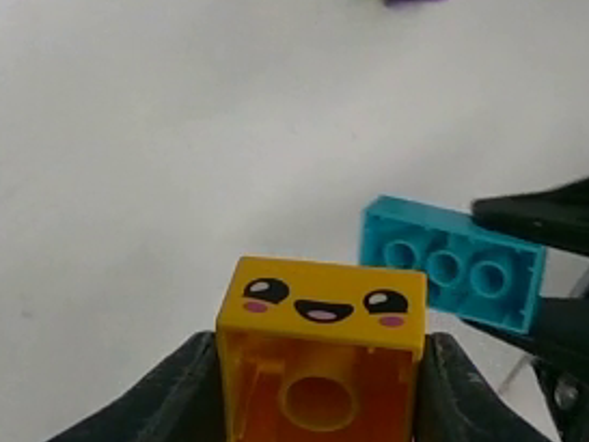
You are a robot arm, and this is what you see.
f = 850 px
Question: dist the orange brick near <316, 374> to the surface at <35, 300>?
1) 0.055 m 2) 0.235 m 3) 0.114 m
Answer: 2

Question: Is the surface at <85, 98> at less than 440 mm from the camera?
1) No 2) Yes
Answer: 2

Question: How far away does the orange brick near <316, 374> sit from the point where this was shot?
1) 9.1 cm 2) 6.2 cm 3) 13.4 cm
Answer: 3

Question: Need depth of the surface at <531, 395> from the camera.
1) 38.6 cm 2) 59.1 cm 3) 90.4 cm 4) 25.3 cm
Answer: 2

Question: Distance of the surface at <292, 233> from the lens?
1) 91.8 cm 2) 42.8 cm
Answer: 2

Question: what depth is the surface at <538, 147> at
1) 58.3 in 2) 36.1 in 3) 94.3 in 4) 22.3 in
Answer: 4

